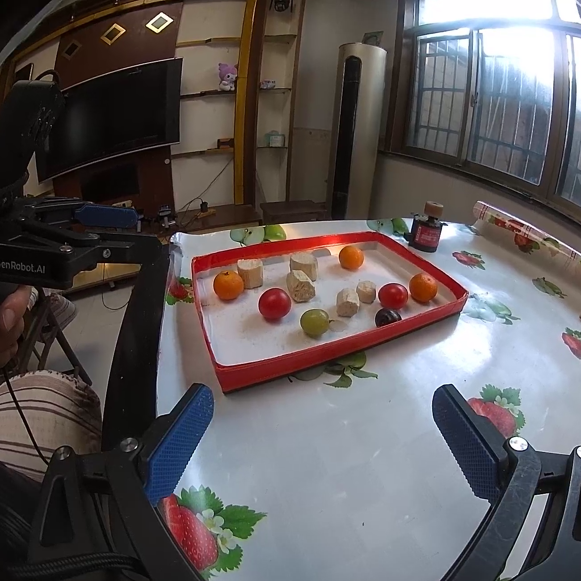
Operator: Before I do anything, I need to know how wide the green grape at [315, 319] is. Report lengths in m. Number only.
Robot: 0.027
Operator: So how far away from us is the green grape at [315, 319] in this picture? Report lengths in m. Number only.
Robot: 0.257
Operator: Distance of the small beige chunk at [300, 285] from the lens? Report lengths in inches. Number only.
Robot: 11.8
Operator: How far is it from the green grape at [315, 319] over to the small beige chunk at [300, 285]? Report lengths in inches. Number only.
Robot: 2.3
